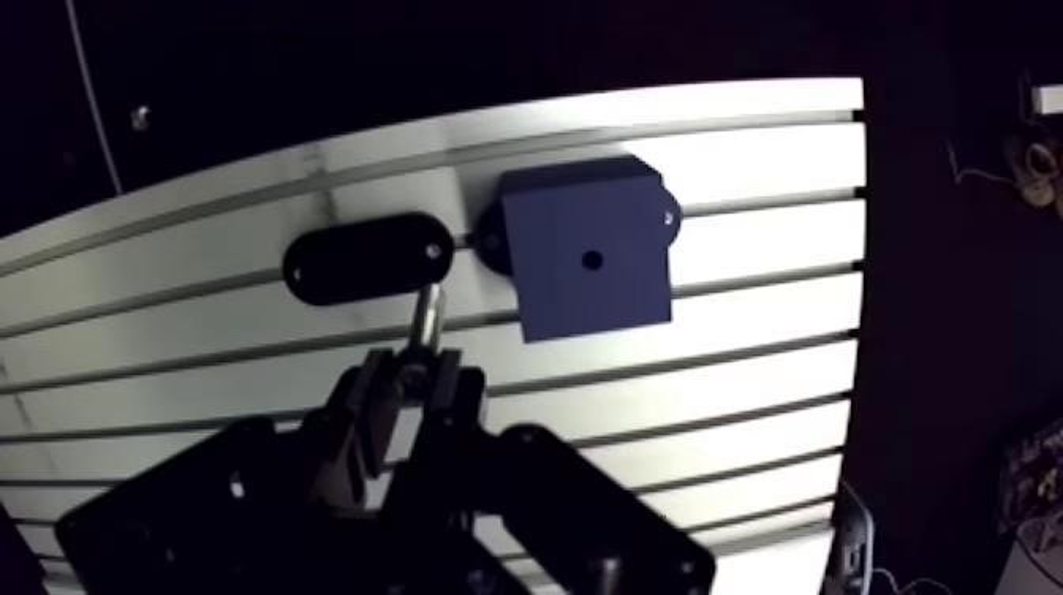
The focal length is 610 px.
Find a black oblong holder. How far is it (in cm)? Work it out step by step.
Pixel: (382, 257)
Edge pixels: (361, 221), (374, 296)
Span in pixels = √((374 − 361)² + (296 − 221)²) = 76 px
Physical span ≈ 4.4 cm
Depth = focal length × physical span ÷ span in pixels = 610 × 4.4 ÷ 76 = 35.3 cm
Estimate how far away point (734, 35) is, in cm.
115.3
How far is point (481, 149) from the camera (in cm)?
33.3
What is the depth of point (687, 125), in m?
0.329
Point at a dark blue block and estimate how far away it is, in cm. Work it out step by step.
Pixel: (589, 228)
Edge pixels: (512, 258), (673, 234)
Span in pixels = √((673 − 512)² + (258 − 234)²) = 163 px
Physical span ≈ 7.6 cm
Depth = focal length × physical span ÷ span in pixels = 610 × 7.6 ÷ 163 = 28.4 cm
